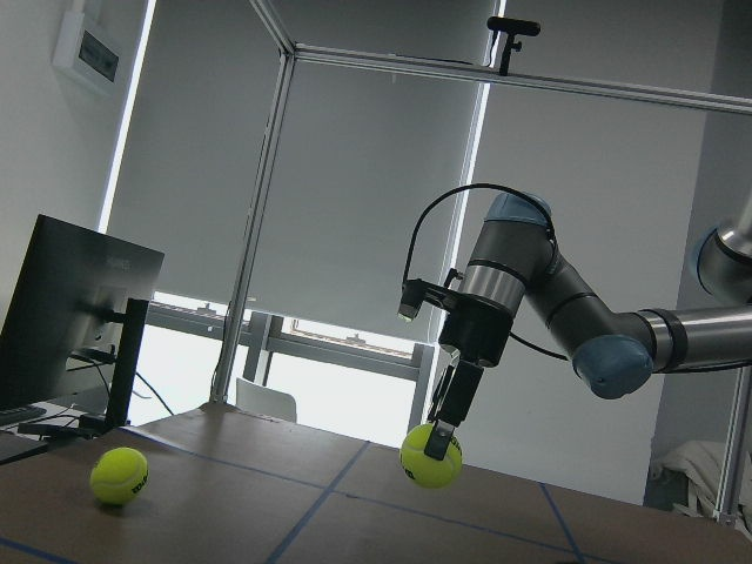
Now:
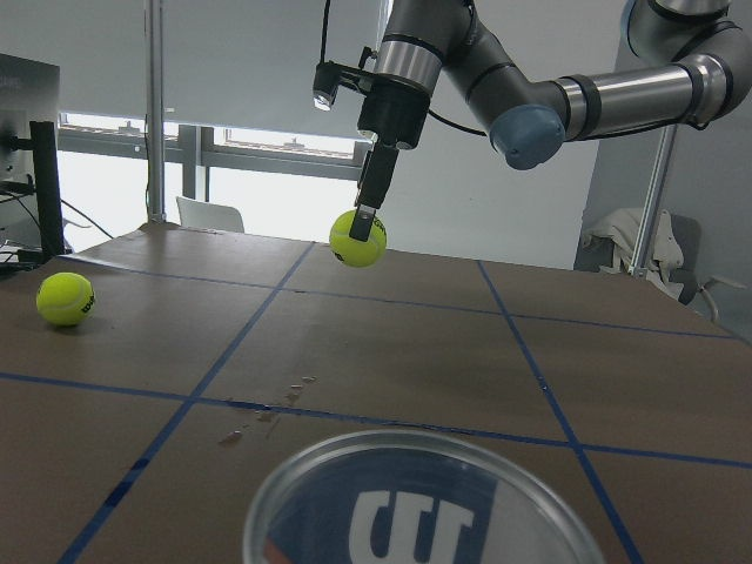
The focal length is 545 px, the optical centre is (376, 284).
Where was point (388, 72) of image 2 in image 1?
[473, 293]
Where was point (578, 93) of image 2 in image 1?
[662, 326]
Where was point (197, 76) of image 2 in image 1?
[278, 271]
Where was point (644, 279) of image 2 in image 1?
[733, 528]
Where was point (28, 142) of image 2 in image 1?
[121, 316]
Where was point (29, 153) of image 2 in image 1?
[119, 326]
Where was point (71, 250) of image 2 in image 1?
[130, 422]
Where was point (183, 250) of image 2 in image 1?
[239, 436]
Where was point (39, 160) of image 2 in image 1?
[126, 333]
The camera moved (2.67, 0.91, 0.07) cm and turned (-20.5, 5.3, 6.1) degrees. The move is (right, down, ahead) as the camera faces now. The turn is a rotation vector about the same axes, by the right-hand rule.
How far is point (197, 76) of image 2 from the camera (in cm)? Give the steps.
In image 1: (278, 271)
Lens distortion: small
Without the rotation = (278, 271) rotated by (20.5, -5.3, -6.1) degrees = (203, 78)
Parallax in x = 203 − 197 = 6 px, too small to triangulate
Depth ≈ 240.8 cm
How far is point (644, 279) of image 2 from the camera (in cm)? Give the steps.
In image 1: (733, 528)
Lens distortion: small
Without the rotation = (733, 528) rotated by (20.5, -5.3, -6.1) degrees = (653, 281)
Parallax in x = 653 − 644 = 9 px, too small to triangulate
Depth ≈ 132.2 cm
